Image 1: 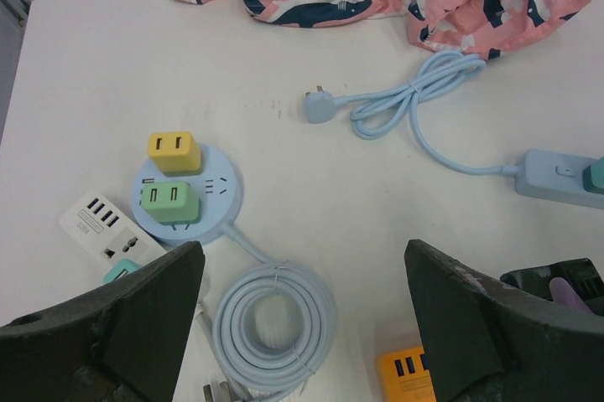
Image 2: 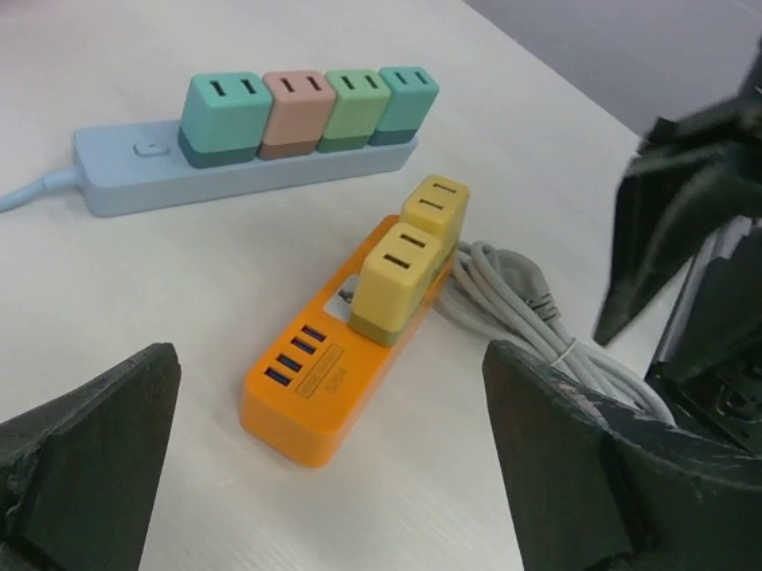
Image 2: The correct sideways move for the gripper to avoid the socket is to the right.
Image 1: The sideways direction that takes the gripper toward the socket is left.
